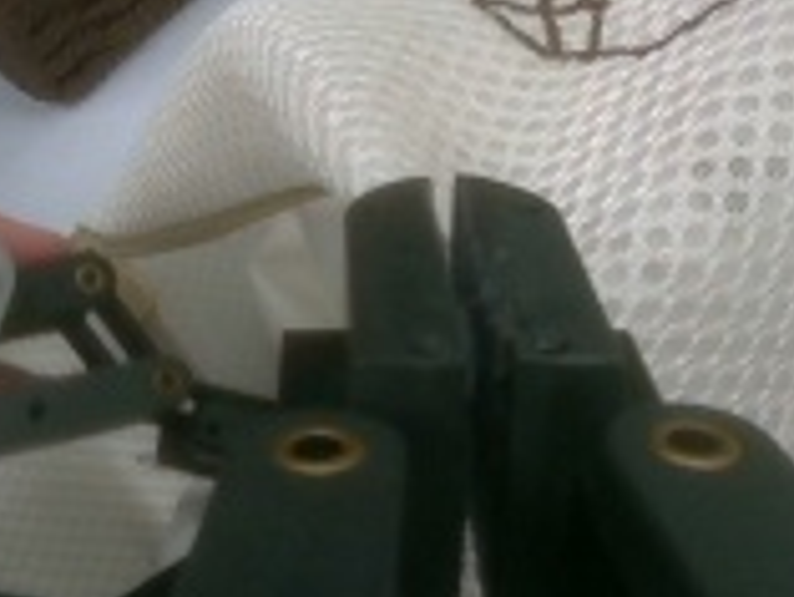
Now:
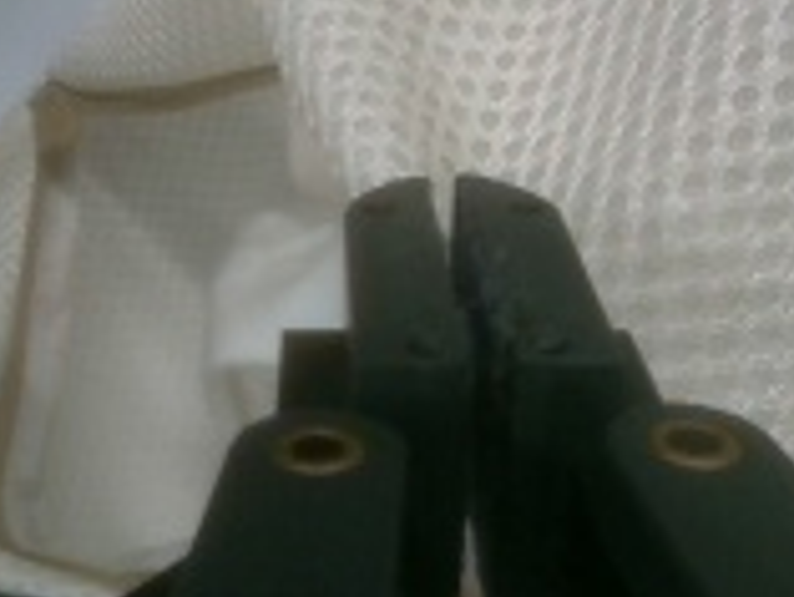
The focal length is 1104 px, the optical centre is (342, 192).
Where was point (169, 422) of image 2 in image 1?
hidden
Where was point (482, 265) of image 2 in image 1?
on the gripper
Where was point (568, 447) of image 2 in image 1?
on the gripper
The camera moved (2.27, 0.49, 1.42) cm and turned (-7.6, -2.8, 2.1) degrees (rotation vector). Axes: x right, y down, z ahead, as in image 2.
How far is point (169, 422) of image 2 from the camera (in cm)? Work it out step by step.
Same point in image 1: hidden, so can't triangulate
Depth by eye ≈ 22.7 cm
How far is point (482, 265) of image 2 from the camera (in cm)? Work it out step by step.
Same point in image 1: it moves with the camera, so can't triangulate
Depth by eye ≈ 8.8 cm
